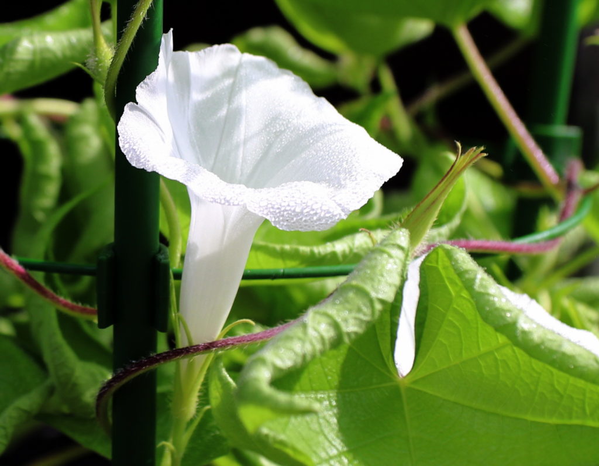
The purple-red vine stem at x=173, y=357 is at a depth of 25.4 cm.
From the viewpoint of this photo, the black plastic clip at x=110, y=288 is 26.4 cm away.
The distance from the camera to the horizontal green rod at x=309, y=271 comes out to 28.0 cm.
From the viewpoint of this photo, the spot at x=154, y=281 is 26.5 cm away.
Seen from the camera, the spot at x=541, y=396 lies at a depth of 25.4 cm.
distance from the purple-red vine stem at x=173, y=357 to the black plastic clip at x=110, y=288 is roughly 2.6 cm
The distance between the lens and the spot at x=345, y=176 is 24.9 cm.
